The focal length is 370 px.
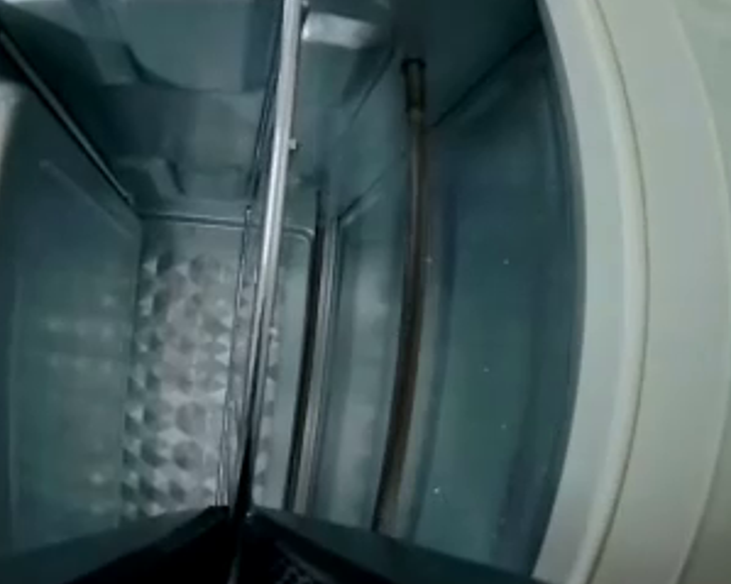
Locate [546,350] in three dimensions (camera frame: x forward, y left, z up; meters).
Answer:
(0.098, -0.047, -0.014)

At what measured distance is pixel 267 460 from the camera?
255 mm

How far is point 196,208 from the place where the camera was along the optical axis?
250 mm

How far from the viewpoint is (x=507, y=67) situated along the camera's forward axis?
11.7 cm

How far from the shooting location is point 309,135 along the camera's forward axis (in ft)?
0.563

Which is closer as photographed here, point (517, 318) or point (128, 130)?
point (517, 318)

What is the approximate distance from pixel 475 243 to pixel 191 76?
0.402 ft

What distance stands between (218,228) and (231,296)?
54 mm

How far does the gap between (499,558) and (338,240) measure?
8.73 inches

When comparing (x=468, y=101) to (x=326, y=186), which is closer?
(x=468, y=101)

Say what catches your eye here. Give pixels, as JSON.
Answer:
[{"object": "thin silver metal baking tray", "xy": [277, 208]}, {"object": "white boxy toaster oven", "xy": [724, 233]}]

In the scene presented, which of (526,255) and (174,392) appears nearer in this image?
(526,255)

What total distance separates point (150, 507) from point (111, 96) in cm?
27.7

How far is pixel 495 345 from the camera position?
11.6 centimetres

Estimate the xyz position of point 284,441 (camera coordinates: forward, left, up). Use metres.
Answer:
(0.262, 0.056, -0.113)

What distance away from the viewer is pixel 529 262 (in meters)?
0.109

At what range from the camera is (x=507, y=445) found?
103 mm

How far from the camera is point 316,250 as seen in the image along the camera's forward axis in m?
0.284
